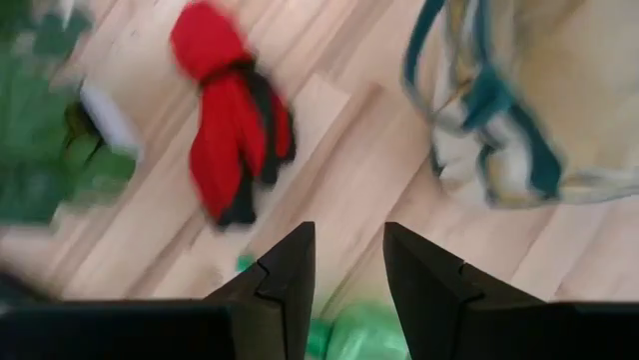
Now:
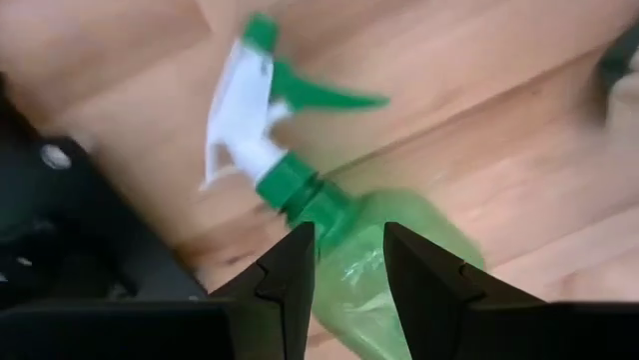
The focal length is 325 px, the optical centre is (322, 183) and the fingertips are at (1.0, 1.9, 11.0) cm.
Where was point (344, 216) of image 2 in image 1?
[323, 339]
